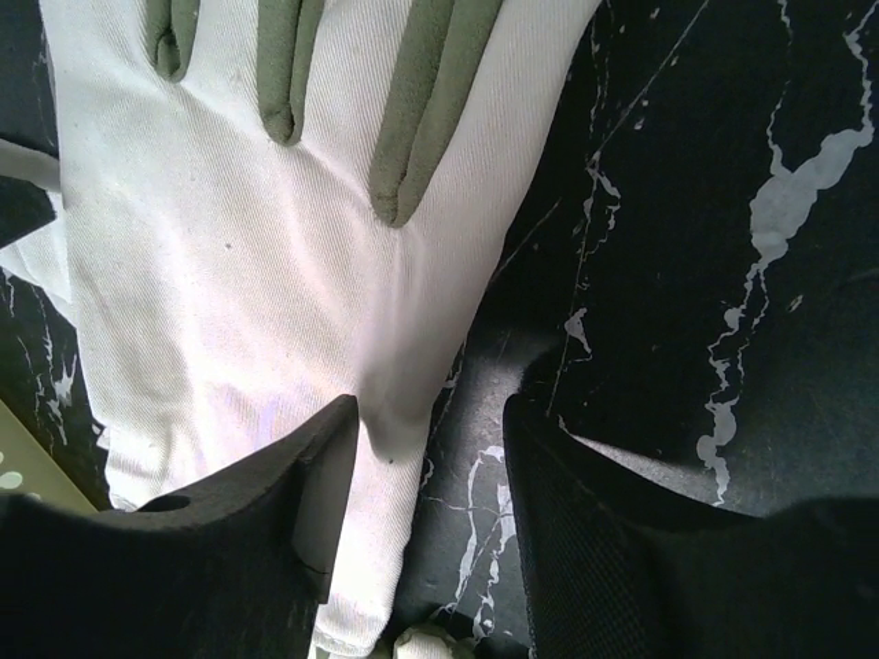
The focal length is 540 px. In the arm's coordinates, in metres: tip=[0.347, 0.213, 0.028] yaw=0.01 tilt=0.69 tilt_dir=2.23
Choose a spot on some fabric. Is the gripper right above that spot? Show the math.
Fabric: pixel (245, 291)
Spot straight below the gripper: (431, 406)
Error right in the image ≈ -0.057 m
Error up in the image ≈ 0.028 m
Image right, in the arm's axes = (cos(yaw), sin(yaw)) = (cos(0.01), sin(0.01)) = (1.000, 0.010)
Image up, in the arm's axes = (-sin(yaw), cos(yaw)) = (-0.010, 1.000)
Move = error right * image right + error up * image up = -0.057 * (1.000, 0.010) + 0.028 * (-0.010, 1.000) = (-0.057, 0.027) m
Target = tip + move = (0.347, 0.213) + (-0.057, 0.027) = (0.290, 0.240) m
Distance to move = sqrt((-0.057)^2 + 0.027^2) = 0.063 m
Lined up (within 0.02 m)? 0.063 >= 0.02, so no
